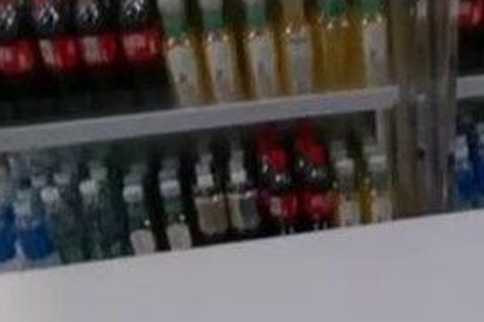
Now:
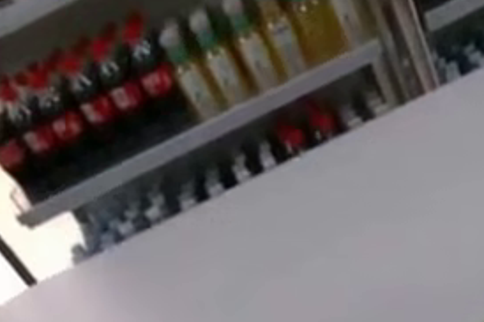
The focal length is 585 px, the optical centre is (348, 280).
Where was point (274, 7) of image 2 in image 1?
[298, 13]
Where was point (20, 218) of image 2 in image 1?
out of view
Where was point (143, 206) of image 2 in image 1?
[79, 175]
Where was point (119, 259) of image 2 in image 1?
[21, 297]
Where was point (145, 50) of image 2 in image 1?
[137, 5]
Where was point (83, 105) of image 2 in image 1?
[43, 41]
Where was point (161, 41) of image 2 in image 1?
[159, 2]
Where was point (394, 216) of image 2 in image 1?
out of view
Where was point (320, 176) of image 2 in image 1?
[333, 279]
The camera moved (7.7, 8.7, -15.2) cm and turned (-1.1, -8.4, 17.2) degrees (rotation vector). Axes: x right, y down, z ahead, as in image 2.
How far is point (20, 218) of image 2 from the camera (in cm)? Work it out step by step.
In image 1: out of view, so can't triangulate
Depth by eye ≈ 129.5 cm
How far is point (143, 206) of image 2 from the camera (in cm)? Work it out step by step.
In image 1: (79, 175)
Lens distortion: small
Corrected for the turn = (79, 175) rotated by (1.1, 8.4, -17.2) degrees = (156, 237)
Shift in y = 237 - 206 = 31 px
Pixels from centre = 237 - 280 = -43 px
Depth = (focal length * move down - pixels from centre * move ahead) / shift = (585 * 8.7 - (-43) * (-15.2)) / 31 = (5089.5 - 653.6) / 31 = 4435.9 / 31 = 143.1 cm
